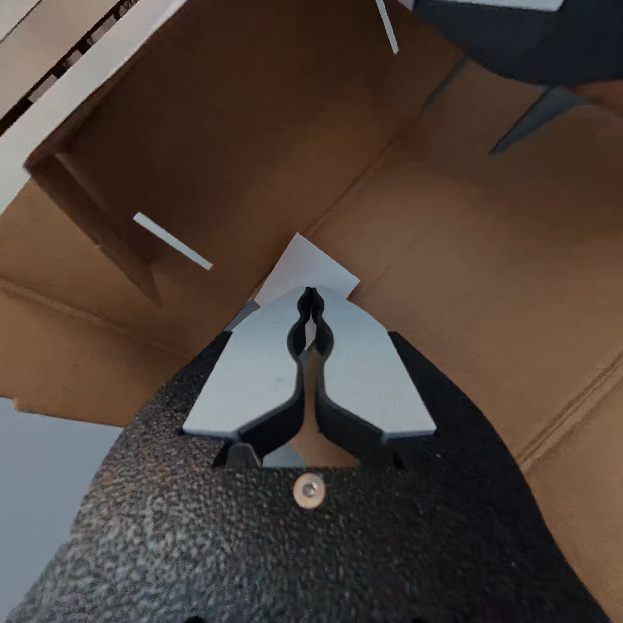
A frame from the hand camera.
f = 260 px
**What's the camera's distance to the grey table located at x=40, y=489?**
187 mm

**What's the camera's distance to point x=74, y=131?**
84 mm

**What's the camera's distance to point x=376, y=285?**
147 mm

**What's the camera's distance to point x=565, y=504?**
113 mm

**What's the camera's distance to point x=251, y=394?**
72 mm

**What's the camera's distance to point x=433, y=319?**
137 mm

